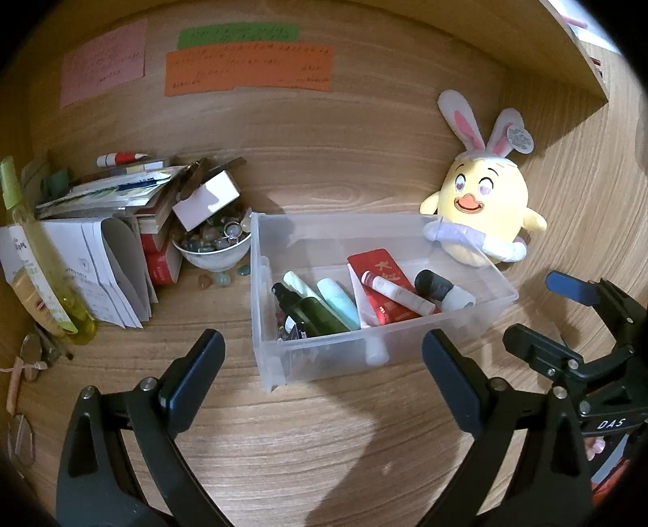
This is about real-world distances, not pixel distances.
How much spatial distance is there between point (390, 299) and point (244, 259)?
0.189 m

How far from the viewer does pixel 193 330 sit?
225 mm

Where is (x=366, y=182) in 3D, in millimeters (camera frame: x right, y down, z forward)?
(66, -121, 364)

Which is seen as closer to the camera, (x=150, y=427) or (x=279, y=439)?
(x=150, y=427)

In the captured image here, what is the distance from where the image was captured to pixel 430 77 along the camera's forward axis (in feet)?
0.881

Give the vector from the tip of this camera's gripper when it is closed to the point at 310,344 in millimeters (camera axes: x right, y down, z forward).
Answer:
(-8, 16, 18)

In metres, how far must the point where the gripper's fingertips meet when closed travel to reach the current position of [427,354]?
0.057

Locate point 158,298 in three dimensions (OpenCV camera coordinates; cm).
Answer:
(-19.9, 4.3, 24.9)

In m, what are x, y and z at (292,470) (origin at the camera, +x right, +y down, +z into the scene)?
(-0.024, 0.157, 0.138)

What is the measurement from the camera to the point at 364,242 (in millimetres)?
310

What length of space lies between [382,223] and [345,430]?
9.09 inches

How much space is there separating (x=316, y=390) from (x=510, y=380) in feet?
0.724

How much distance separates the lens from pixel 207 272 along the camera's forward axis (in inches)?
11.47

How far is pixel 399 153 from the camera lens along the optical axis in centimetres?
34.3

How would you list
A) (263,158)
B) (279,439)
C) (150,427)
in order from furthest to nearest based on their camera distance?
1. (263,158)
2. (279,439)
3. (150,427)

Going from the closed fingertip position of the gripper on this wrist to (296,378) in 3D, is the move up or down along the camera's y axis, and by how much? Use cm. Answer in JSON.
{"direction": "down", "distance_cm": 5.9}

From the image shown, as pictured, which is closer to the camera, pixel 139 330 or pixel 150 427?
pixel 150 427

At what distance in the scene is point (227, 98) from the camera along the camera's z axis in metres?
0.237

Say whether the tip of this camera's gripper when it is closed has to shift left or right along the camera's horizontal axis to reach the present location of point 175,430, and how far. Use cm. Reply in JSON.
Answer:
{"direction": "left", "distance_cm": 4.8}

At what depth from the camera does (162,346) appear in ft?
0.668

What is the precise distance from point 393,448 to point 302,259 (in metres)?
0.232

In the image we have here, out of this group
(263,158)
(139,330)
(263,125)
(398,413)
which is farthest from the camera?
(263,158)

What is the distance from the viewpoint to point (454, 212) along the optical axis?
325 millimetres

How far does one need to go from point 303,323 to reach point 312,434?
0.312 feet

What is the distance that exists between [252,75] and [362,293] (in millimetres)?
289

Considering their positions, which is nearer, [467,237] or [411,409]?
[411,409]

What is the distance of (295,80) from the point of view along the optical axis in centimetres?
24.5
